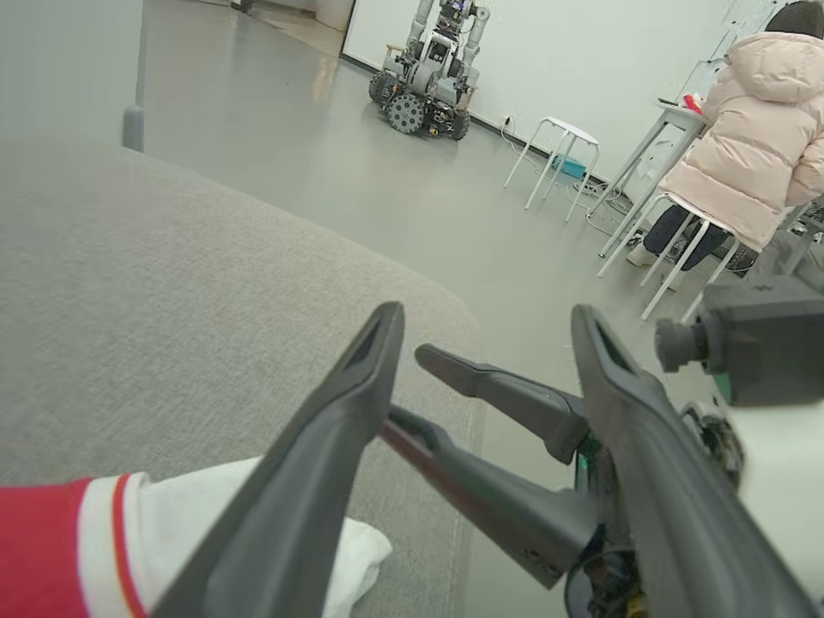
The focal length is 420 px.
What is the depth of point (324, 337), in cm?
31.9
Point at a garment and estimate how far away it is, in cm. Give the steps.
Location: (769, 157)
Edge pixels: (727, 225), (822, 41)
Apparent size = sqrt((822 - 727)^2 + (225 - 41)^2) = 207 px
True size: about 69.9 cm
Depth = focal length * true size / apparent size = 420 * 69.9 / 207 = 141.8 cm
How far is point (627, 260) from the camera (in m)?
2.30
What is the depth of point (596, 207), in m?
2.88
